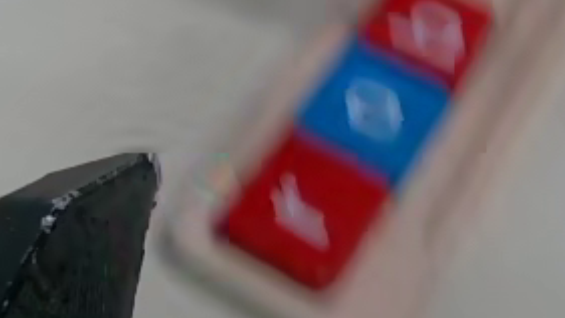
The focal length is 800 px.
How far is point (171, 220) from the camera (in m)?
0.188
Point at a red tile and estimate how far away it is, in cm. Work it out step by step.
Position in the image: (302, 216)
Opposite edges: (252, 180), (359, 244)
Apparent size = sqrt((359 - 252)^2 + (244 - 180)^2) = 125 px
True size: about 3.0 cm
Distance from the camera = focal length * true size / apparent size = 800 * 3.0 / 125 = 19.2 cm
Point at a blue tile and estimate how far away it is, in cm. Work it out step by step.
Position in the image: (372, 109)
Opposite edges: (322, 78), (427, 142)
Apparent size = sqrt((427 - 322)^2 + (142 - 78)^2) = 123 px
True size: about 3.3 cm
Distance from the camera = focal length * true size / apparent size = 800 * 3.3 / 123 = 21.5 cm
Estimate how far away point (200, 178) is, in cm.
19.6
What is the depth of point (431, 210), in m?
0.193
